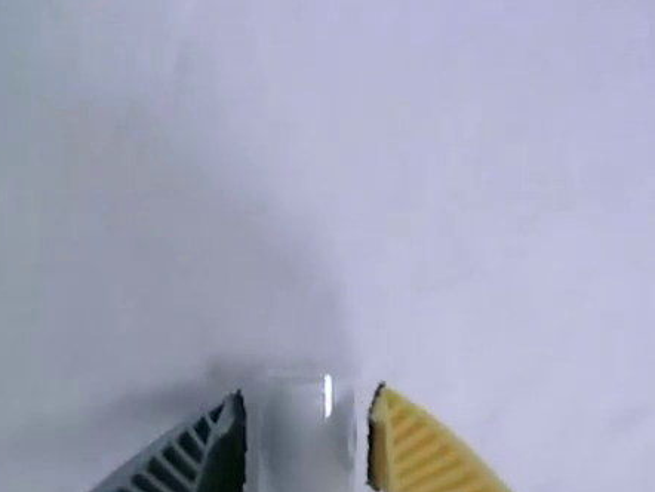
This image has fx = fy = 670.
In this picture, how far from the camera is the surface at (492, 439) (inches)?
roughly 6.1 in
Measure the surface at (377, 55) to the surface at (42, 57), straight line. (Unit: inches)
roughly 2.6 in
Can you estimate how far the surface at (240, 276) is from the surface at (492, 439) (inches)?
roughly 2.7 in
